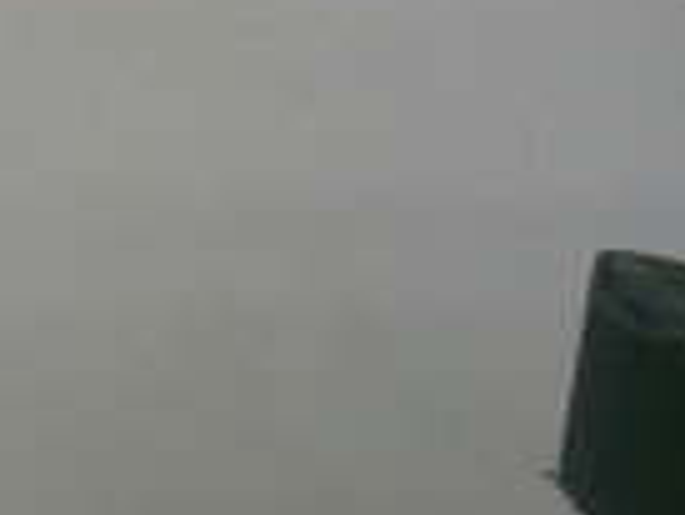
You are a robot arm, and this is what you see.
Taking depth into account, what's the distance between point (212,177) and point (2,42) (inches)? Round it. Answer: Estimated: 2 inches.
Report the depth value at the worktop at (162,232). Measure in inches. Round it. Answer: Roughly 8 inches from the viewpoint.
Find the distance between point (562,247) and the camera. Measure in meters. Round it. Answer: Estimated at 0.20 meters.
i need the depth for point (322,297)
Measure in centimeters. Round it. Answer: Approximately 19 centimeters.
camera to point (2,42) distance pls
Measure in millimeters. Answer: Close to 222 millimeters.
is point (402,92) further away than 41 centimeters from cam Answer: Nope.
